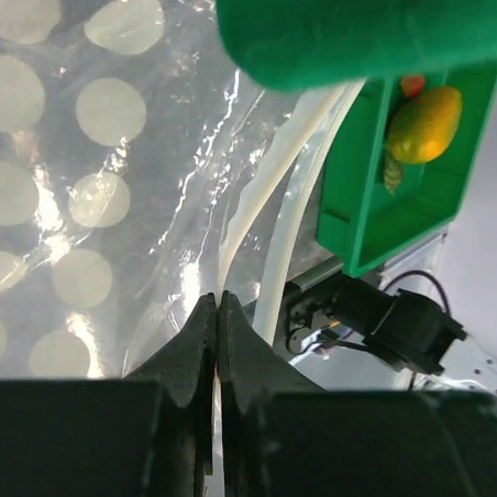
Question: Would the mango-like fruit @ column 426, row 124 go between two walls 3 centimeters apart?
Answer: no

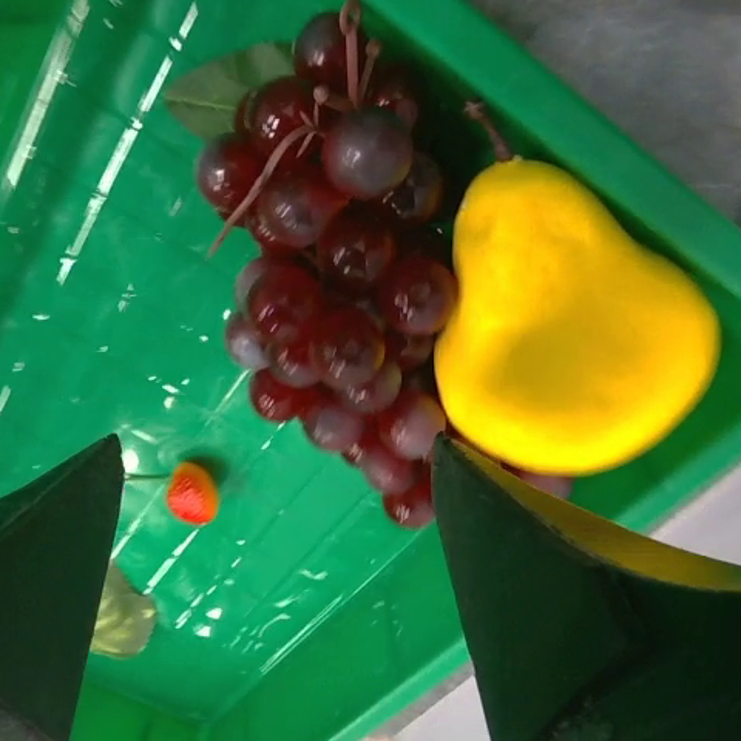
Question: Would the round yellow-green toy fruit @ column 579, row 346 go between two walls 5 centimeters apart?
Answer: no

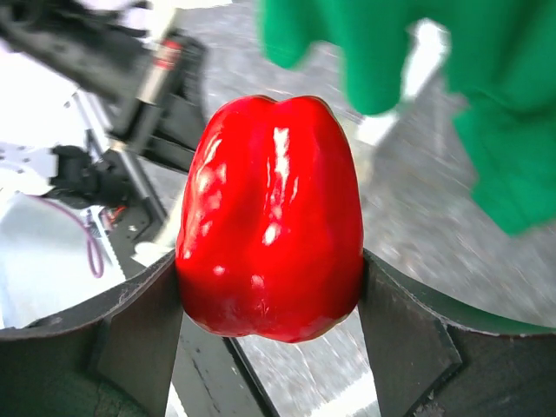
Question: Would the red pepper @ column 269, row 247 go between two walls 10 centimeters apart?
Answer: yes

